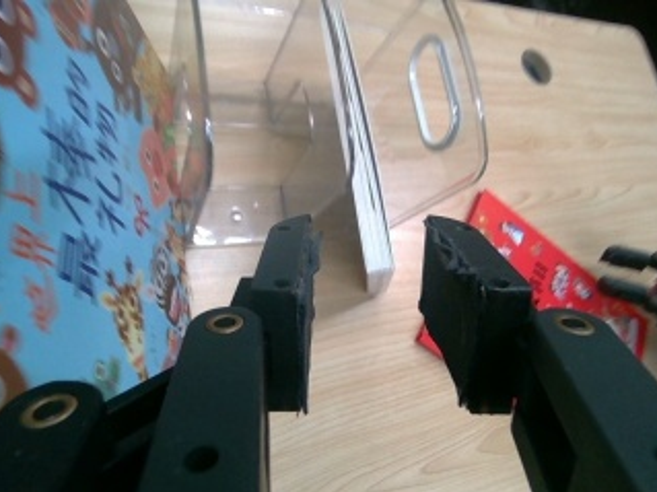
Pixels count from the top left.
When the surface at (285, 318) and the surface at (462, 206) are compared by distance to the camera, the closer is the surface at (285, 318).
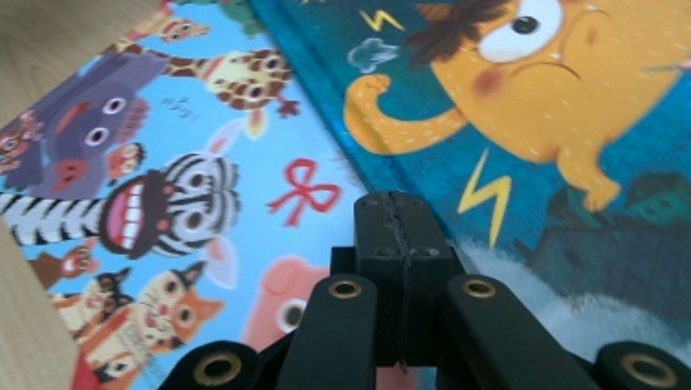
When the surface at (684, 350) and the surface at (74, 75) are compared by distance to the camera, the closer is the surface at (684, 350).
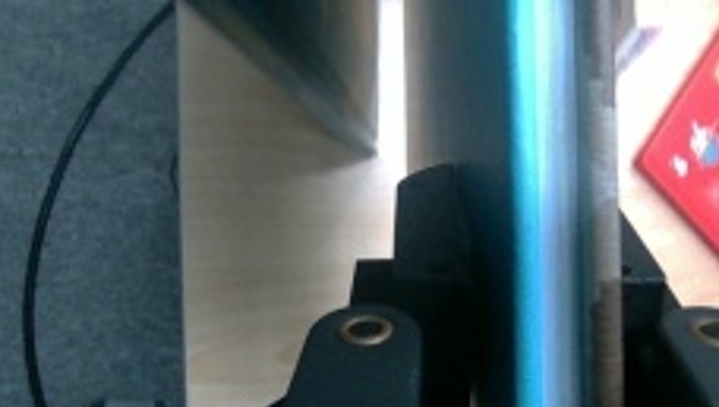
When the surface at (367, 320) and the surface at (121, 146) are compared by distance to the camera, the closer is the surface at (367, 320).
